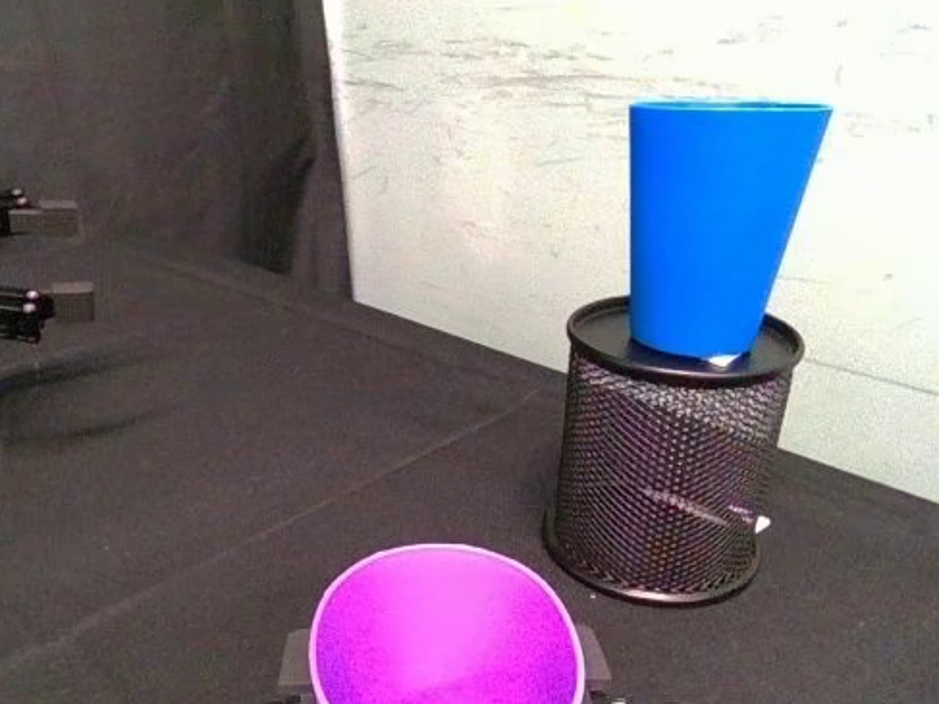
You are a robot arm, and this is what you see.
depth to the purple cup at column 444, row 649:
6.7 inches
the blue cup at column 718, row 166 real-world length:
3.4 inches
